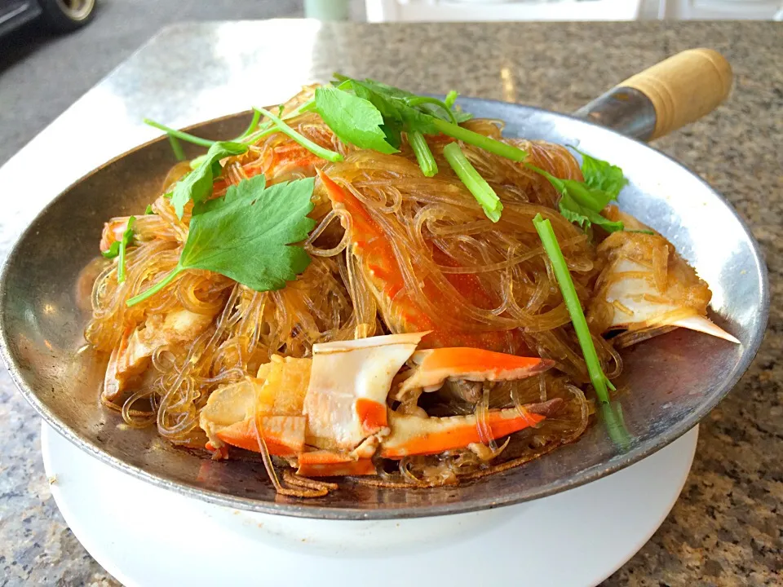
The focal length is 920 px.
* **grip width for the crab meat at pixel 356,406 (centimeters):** 3.7
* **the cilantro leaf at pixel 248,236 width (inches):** 1.3
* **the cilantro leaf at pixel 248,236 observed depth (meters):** 0.273
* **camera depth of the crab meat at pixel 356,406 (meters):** 0.251
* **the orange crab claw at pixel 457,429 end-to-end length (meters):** 0.050
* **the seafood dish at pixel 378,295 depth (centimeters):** 26.9
